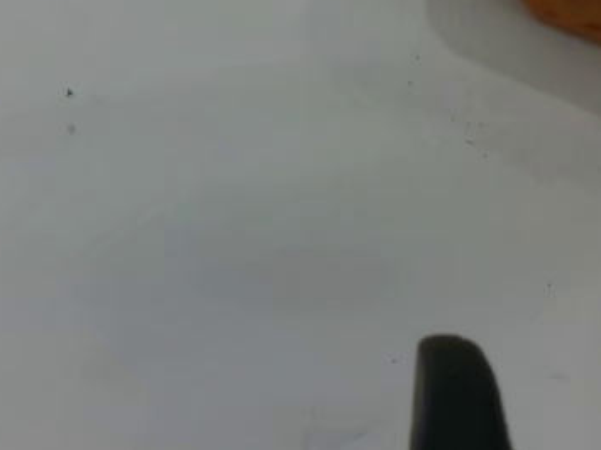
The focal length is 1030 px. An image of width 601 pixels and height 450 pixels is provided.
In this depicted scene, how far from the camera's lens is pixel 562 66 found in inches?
19.63

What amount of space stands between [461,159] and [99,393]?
0.193 m

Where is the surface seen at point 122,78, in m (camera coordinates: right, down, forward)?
(-0.087, -0.072, 0.505)

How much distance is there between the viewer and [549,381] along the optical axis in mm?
438

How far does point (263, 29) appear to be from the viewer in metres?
0.514

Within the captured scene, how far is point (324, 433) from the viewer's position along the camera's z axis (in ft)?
1.420

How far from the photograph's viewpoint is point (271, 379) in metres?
0.443

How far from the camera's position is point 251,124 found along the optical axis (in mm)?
493

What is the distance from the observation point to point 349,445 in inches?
16.83

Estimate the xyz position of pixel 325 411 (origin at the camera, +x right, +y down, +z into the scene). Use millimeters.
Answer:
(11, 78, 436)

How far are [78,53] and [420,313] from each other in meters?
0.213

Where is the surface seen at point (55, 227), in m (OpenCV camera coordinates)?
(-0.113, 0.001, 0.475)

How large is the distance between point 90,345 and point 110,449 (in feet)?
0.151

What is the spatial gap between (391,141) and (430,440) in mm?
385

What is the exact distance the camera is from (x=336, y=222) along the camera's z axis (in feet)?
1.544

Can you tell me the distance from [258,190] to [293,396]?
98 millimetres

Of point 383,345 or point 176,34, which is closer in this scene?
point 383,345

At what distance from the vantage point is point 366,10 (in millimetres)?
516

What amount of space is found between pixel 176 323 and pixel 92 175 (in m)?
0.086
